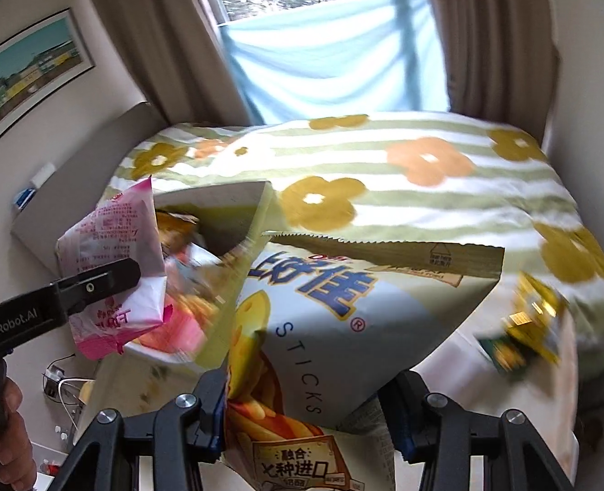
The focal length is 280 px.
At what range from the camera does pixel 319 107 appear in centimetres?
136.0

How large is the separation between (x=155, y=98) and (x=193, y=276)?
60.00 inches

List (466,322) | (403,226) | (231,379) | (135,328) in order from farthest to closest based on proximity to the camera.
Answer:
(403,226) > (466,322) > (135,328) > (231,379)

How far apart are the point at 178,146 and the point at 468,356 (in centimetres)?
142.8

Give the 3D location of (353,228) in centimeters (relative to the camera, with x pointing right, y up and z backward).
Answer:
(12.5, 4.2, -67.7)

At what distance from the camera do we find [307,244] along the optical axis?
0.362ft

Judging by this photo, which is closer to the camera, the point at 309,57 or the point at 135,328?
the point at 135,328

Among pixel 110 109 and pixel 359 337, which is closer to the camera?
pixel 359 337

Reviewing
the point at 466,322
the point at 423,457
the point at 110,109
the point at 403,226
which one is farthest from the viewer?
the point at 110,109

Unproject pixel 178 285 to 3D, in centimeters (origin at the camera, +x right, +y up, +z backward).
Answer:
(-15.5, -4.7, -32.2)

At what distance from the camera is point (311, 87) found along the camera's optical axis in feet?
4.229

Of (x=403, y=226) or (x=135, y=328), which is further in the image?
(x=403, y=226)

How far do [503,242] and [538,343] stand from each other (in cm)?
34.9

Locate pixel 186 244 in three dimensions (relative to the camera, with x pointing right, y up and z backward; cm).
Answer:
(-16.6, 0.5, -37.7)

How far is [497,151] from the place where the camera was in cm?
74.0

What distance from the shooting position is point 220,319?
0.241 m

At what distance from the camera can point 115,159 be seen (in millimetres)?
1175

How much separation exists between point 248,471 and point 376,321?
6.7cm

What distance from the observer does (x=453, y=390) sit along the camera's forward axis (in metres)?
0.205

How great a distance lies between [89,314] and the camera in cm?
16.8

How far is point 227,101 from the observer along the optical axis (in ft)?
4.505

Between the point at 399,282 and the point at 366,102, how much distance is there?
4.702 feet

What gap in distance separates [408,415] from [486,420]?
2.8 centimetres
